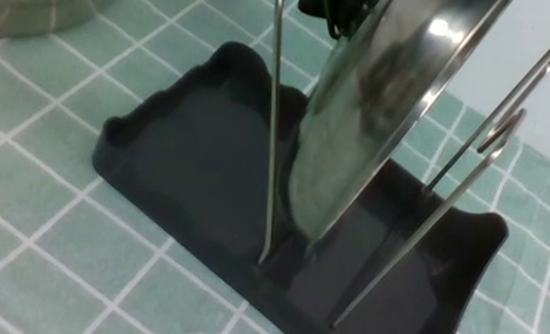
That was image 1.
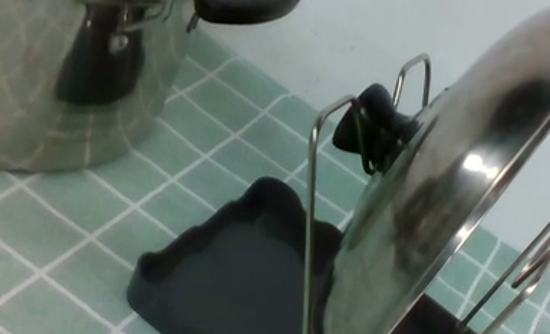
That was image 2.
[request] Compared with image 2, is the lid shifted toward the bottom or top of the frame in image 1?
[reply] Top
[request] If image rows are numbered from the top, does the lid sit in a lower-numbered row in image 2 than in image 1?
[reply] No
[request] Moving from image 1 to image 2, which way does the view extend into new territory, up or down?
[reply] Up
